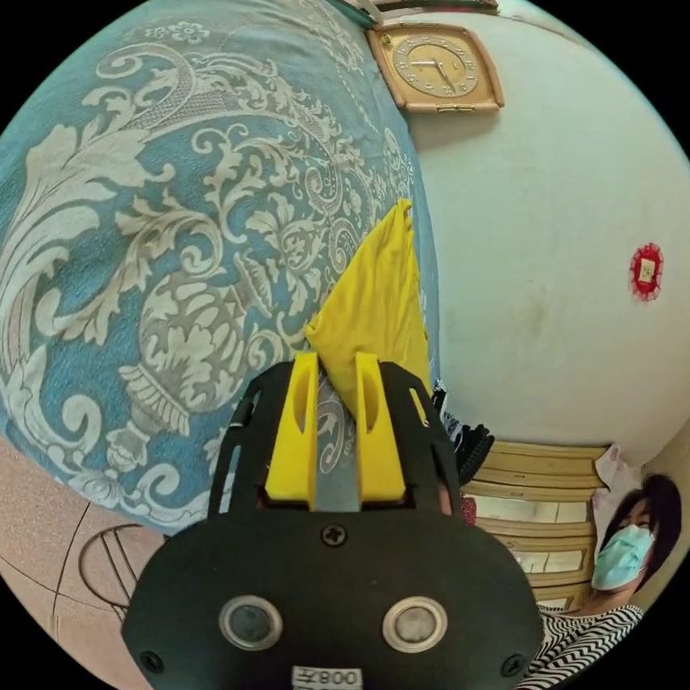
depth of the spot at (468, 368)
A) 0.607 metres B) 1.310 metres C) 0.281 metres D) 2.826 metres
B) 1.310 metres

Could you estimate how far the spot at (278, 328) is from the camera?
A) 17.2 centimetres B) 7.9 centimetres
A) 17.2 centimetres

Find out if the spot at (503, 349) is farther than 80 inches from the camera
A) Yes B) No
B) No

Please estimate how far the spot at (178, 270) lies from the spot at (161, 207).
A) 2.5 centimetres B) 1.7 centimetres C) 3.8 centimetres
C) 3.8 centimetres

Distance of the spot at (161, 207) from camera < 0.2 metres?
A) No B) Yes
B) Yes

